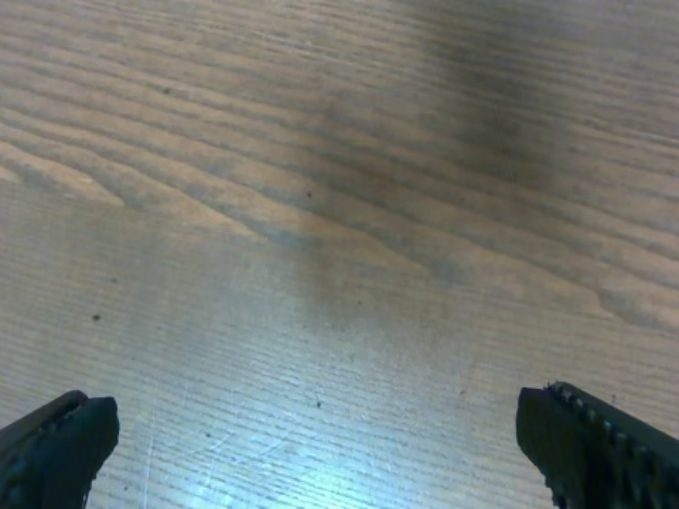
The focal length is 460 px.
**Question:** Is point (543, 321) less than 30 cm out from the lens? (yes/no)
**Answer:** Yes.

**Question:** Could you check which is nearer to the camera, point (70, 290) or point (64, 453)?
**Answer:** point (64, 453)

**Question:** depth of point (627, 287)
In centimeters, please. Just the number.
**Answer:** 22.2

